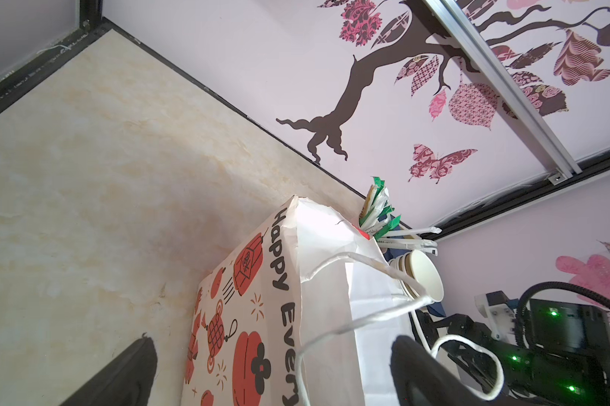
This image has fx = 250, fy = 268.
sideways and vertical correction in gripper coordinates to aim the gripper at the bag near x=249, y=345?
Left 1.7 centimeters; down 9.8 centimeters.

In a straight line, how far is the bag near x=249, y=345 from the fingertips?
12.5 centimeters.

